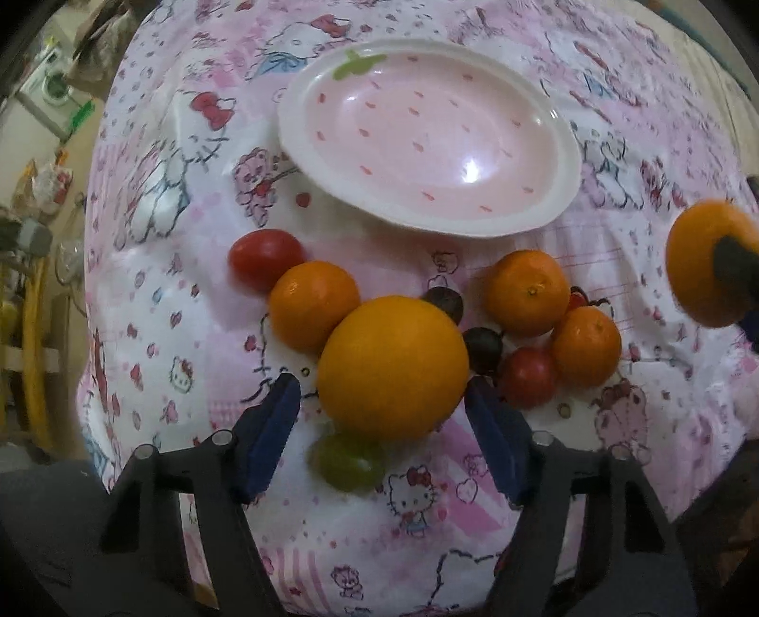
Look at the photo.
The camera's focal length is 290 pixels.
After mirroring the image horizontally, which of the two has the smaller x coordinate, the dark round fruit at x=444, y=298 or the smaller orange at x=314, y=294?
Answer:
the dark round fruit
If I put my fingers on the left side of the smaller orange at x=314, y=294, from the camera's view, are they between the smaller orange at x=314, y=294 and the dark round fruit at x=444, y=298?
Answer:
no
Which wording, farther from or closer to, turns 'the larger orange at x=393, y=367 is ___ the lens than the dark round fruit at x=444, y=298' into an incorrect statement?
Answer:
farther from
